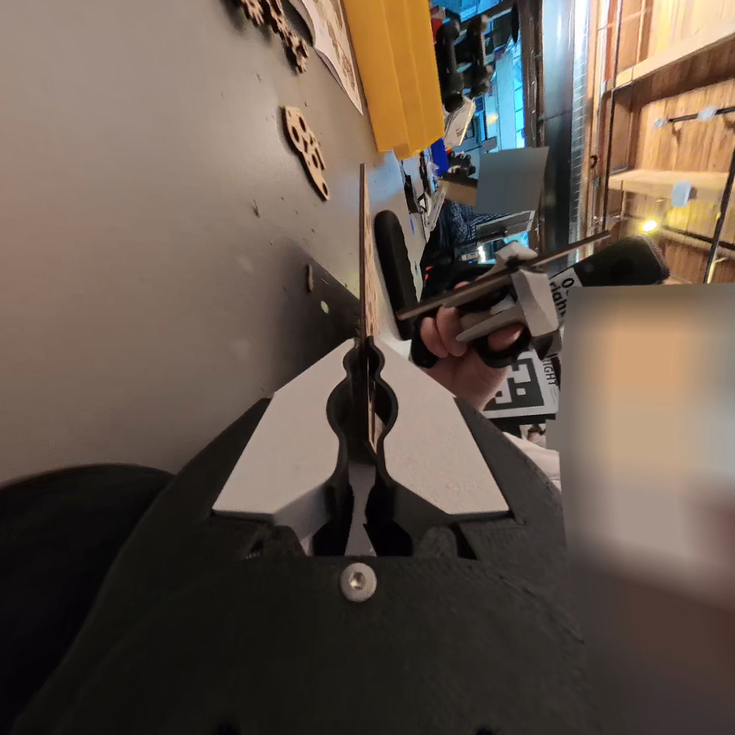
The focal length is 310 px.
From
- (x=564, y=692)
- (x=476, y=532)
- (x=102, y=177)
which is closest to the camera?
(x=564, y=692)

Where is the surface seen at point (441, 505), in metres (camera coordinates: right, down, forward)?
(0.016, 0.029, 0.065)

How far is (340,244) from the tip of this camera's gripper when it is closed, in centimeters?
15.7

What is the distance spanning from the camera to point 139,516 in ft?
0.248

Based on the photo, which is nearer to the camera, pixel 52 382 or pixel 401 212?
pixel 52 382

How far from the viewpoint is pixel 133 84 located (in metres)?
0.105

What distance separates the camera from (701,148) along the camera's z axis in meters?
3.451

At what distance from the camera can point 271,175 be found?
0.181 m

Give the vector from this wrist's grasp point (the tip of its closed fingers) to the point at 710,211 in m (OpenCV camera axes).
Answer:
(3.727, -1.681, 3.199)

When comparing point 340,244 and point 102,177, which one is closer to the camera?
point 102,177

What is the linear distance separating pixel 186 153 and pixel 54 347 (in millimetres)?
93

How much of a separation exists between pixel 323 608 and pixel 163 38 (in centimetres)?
19.5

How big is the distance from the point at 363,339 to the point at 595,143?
21.761 feet

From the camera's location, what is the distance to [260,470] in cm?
7.3

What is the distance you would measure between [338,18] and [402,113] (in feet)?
0.412

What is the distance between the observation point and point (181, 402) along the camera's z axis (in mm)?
107

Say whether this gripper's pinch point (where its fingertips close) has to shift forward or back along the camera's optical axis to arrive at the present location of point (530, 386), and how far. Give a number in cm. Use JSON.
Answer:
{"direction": "forward", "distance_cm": 68.2}

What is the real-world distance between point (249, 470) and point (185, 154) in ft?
0.421

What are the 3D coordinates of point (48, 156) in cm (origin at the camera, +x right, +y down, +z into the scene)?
(-8.3, -5.5, 8.0)

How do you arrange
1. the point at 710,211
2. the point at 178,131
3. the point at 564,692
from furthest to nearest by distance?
the point at 710,211, the point at 178,131, the point at 564,692

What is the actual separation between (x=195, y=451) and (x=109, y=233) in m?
0.073

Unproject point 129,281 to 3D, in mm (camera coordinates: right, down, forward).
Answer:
(-74, -26, 95)

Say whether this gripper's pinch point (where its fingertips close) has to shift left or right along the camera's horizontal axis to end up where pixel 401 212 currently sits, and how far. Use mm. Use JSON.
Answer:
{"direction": "right", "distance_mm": 72}

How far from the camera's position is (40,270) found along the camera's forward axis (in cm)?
7.5

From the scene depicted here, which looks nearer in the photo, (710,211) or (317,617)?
(317,617)

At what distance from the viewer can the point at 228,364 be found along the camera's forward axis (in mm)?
130

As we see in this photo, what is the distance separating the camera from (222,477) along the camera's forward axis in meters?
0.072
